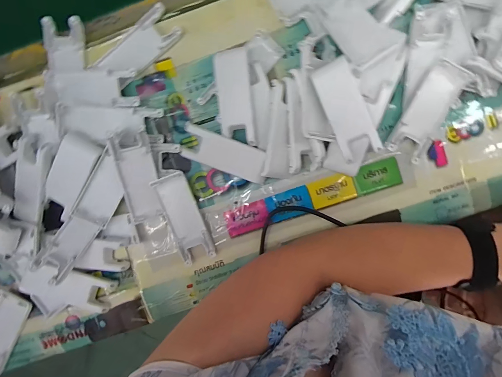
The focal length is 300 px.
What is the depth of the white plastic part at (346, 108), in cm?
30.5
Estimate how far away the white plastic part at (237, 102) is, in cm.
32.6
